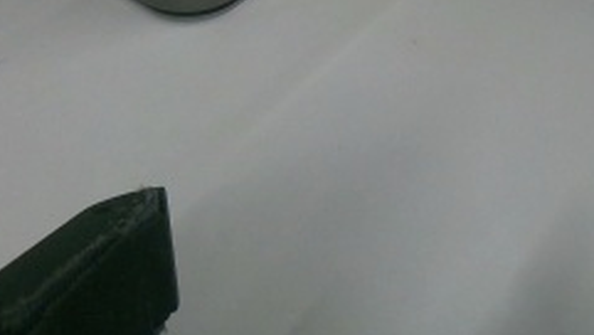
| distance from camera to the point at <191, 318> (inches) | 5 |
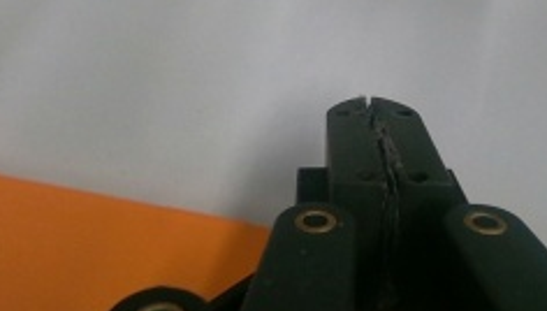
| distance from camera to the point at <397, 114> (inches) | 4 |
